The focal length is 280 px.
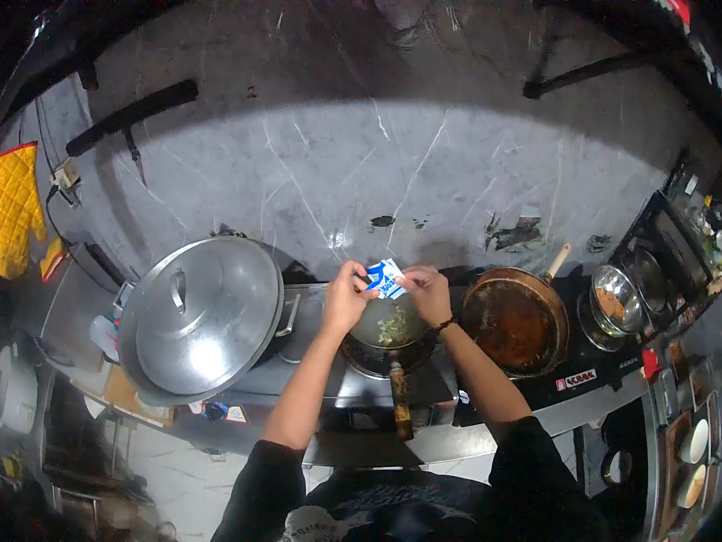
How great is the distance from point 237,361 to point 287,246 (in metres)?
0.358

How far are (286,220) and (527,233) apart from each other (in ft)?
2.120

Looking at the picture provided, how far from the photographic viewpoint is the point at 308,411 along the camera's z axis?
36.0 centimetres

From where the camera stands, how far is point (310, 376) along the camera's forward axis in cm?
38.0

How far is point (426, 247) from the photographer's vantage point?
2.388ft

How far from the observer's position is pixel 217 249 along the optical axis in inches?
23.70

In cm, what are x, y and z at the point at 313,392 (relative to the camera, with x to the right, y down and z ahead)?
(-7.0, 17.8, 37.5)

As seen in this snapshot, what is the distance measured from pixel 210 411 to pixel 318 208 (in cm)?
55.5

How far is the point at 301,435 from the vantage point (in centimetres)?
33.3

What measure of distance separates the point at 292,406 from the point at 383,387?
0.246 m

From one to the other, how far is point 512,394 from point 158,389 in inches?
25.31

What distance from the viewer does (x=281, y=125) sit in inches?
18.00

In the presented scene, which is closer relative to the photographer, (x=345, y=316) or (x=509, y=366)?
(x=345, y=316)

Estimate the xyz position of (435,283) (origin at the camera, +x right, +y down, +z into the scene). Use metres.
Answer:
(0.124, 0.020, 0.449)

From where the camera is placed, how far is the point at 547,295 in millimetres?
600

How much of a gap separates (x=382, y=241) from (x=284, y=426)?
1.645ft

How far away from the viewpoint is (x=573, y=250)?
690mm

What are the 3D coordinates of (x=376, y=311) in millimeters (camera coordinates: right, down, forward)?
(32, 86, 589)

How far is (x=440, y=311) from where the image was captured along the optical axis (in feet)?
1.434
